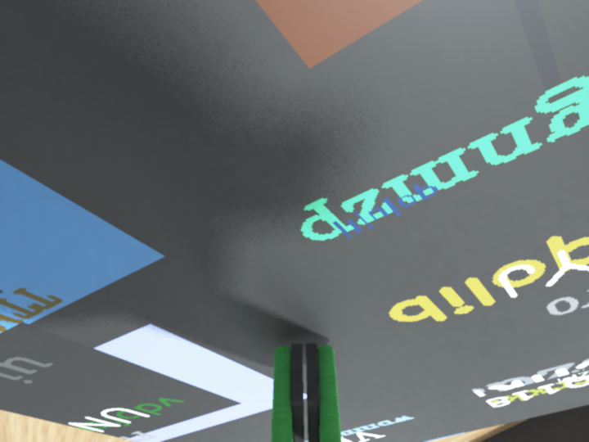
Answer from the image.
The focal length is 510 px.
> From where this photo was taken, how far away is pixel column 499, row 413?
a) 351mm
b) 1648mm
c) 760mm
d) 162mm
d)
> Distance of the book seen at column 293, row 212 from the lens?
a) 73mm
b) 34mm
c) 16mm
a)
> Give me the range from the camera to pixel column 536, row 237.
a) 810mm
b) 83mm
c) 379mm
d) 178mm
b)
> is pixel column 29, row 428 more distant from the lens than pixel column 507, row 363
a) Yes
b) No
a)
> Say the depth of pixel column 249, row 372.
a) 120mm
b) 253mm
a)
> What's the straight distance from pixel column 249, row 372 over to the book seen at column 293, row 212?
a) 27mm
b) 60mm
b)
